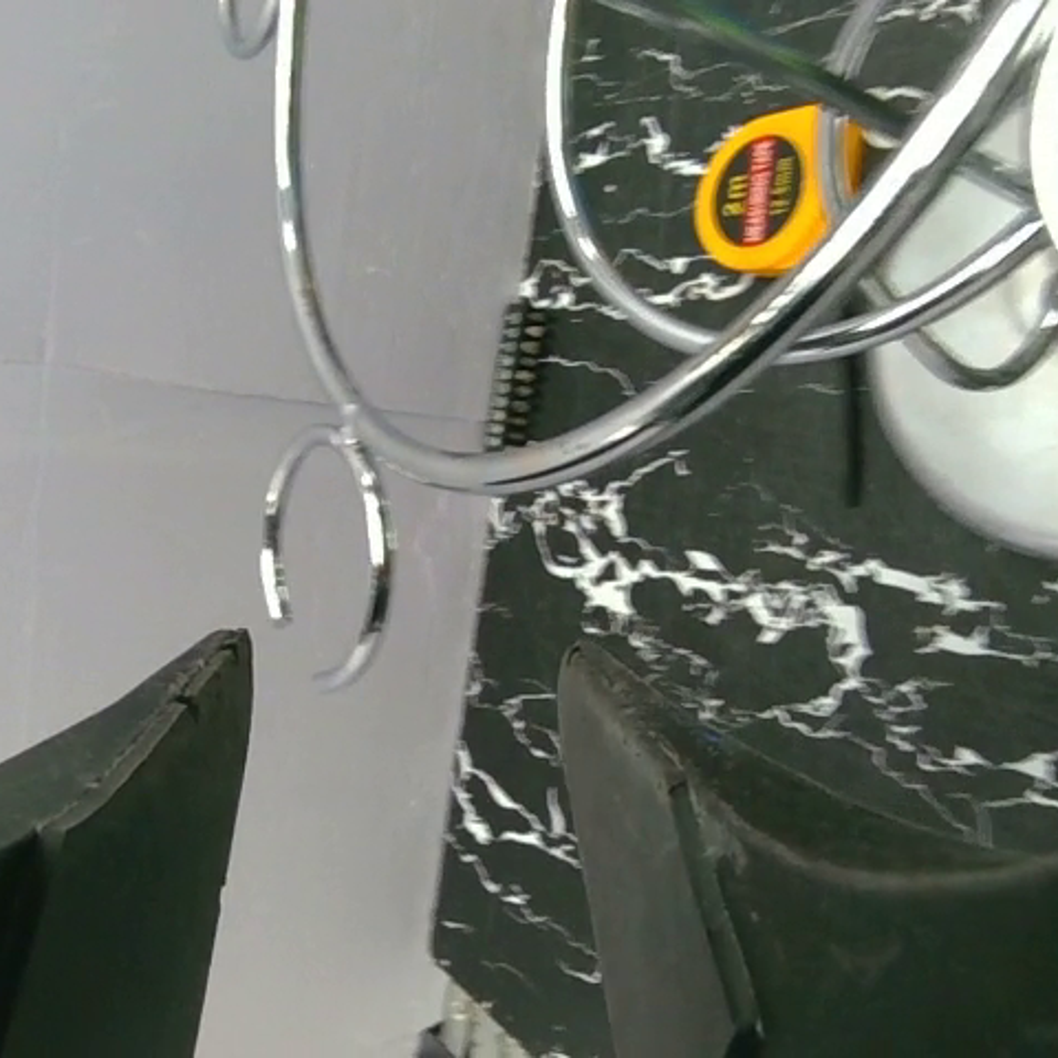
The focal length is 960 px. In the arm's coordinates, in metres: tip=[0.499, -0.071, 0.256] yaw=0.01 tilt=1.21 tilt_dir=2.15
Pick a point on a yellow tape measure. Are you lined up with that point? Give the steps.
Yellow tape measure: pixel (761, 221)
Spot straight below the gripper: (1052, 612)
Offset right in the picture ~ -0.086 m
Offset up in the picture ~ 0.140 m
Picture right, in the arm's axes = (cos(yaw), sin(yaw)) = (cos(0.01), sin(0.01)) = (1.000, 0.010)
Picture up, in the arm's axes = (-sin(yaw), cos(yaw)) = (-0.010, 1.000)
Move = offset right * picture right + offset up * picture up = -0.086 * (1.000, 0.010) + 0.140 * (-0.010, 1.000) = (-0.087, 0.139) m
New position = tip + move = (0.499, -0.071) + (-0.087, 0.139) = (0.412, 0.068) m
Distance to move = sqrt((-0.087)**2 + 0.139**2) = 0.164 m
Lined up (within 0.02 m)? 0.164 >= 0.02, so no
